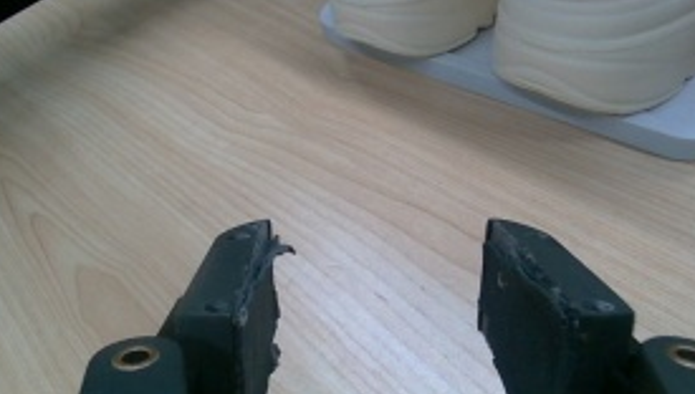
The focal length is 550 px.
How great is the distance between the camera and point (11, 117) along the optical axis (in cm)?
37.2

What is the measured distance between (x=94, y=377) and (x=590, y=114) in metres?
0.243

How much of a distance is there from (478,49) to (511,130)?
5.7 centimetres

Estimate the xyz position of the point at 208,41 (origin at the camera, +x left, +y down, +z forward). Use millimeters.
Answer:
(96, -107, 386)

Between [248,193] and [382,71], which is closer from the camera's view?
[248,193]

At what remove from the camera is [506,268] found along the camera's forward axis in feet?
0.303

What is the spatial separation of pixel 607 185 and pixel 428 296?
0.093m

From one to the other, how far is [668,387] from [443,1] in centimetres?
25.2

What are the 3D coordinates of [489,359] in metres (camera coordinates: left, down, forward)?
(-0.051, 0.059, 0.195)

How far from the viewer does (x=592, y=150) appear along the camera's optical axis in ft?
0.829

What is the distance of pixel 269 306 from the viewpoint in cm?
9.0

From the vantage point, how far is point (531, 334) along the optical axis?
0.083 metres

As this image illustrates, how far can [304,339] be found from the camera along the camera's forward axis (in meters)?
0.215

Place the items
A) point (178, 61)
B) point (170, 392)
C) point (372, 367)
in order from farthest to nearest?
point (178, 61), point (372, 367), point (170, 392)

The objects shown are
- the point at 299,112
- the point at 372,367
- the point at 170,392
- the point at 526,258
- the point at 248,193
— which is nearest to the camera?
the point at 170,392

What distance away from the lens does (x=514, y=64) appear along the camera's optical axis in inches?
9.91

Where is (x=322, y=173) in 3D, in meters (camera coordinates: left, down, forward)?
(0.013, -0.012, 0.276)

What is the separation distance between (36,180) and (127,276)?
0.113m

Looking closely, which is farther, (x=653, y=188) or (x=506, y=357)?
(x=653, y=188)

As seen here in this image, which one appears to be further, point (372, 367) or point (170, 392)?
point (372, 367)

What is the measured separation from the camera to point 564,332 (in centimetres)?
7.2

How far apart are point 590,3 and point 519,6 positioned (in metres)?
0.029

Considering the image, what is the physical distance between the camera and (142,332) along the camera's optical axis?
0.759ft
